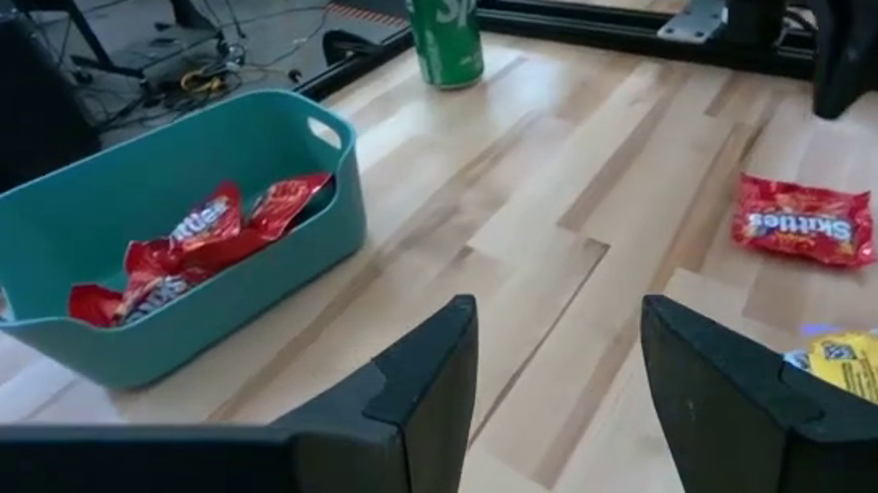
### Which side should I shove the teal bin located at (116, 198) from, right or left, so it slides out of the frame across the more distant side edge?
left

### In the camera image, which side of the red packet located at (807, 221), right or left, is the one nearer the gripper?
left

